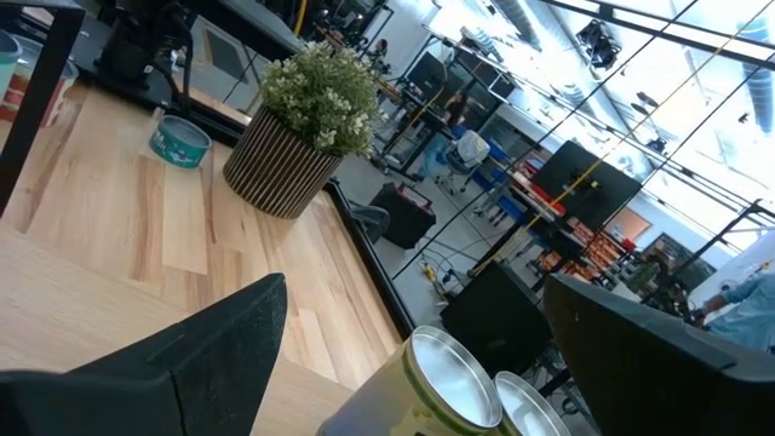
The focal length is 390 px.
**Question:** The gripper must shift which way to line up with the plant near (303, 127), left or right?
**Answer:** Left

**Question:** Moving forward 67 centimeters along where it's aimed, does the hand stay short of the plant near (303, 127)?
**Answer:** No

